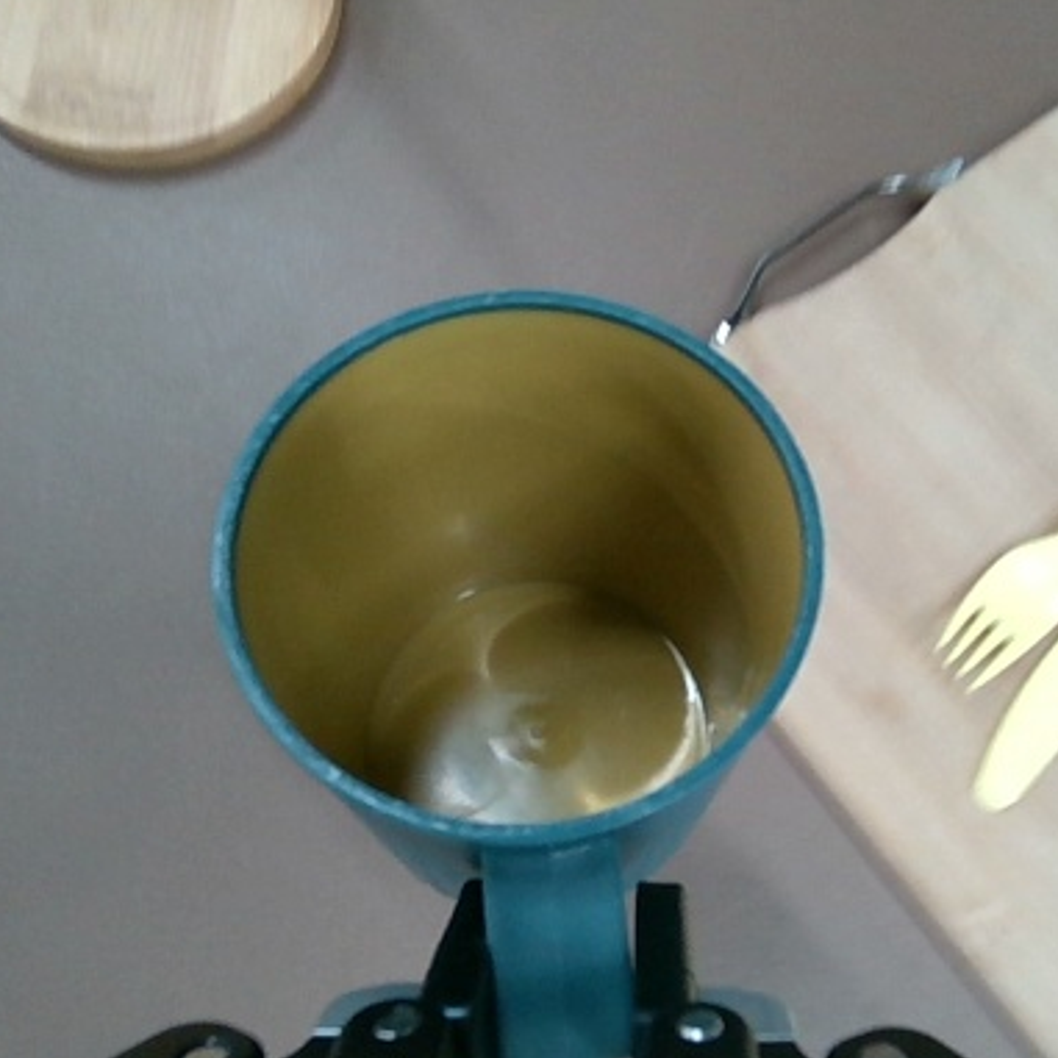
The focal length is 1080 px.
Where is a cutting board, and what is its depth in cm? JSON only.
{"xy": [126, 34], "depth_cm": 36.6}
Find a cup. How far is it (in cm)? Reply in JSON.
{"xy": [515, 562], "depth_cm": 22.1}
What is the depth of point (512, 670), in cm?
22.8
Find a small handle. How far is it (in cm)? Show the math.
Position in the image: (553, 901)
Edges: (495, 963), (628, 951)
Size in the image = √((628 - 495)² + (963 - 951)²) = 134 px
Actual size ≈ 1.7 cm
Distance = focal length × actual size / size in the image = 1080 × 1.7 / 134 = 13.7 cm
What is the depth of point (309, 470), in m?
0.157
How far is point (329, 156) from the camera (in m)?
0.370
